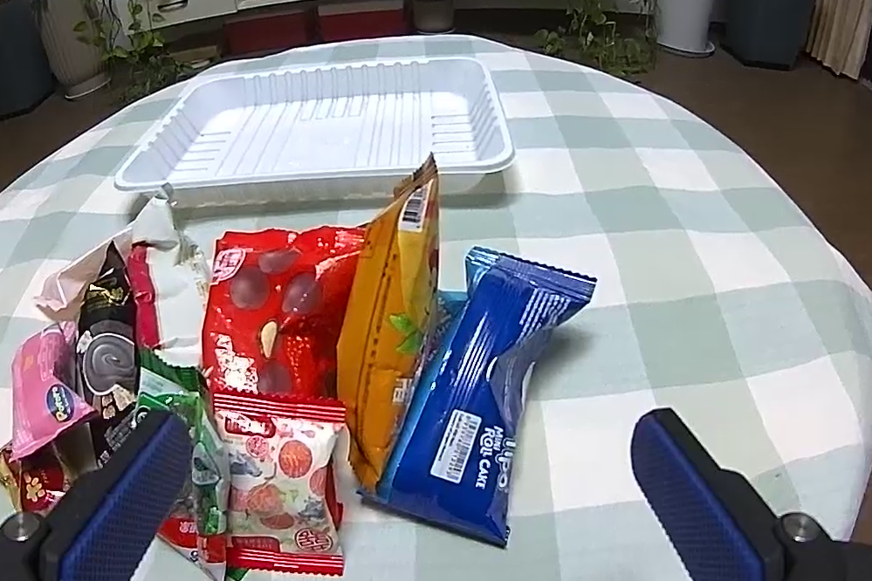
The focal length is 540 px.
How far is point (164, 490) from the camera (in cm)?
8.8
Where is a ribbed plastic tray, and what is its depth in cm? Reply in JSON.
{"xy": [319, 127], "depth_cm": 41.3}
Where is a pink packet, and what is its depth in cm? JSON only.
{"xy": [44, 386], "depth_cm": 18.5}
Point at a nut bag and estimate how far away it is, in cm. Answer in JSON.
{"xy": [276, 319], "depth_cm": 18.5}
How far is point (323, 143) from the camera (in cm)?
39.3
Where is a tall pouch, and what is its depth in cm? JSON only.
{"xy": [389, 328], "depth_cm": 17.3}
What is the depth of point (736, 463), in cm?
17.2
